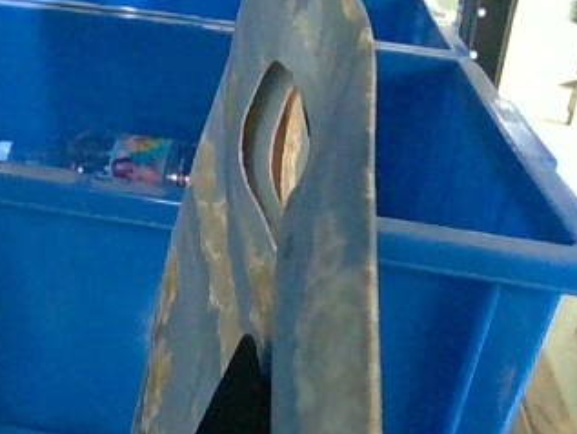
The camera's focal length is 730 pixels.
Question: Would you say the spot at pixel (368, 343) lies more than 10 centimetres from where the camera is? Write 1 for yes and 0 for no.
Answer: 0

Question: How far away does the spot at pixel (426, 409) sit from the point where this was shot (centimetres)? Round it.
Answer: 34 centimetres

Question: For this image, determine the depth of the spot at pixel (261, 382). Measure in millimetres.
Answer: 82 millimetres

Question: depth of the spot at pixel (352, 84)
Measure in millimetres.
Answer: 79 millimetres

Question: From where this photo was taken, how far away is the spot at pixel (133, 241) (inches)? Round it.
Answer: 12 inches

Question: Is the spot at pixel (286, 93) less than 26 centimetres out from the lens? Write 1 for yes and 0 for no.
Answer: 1

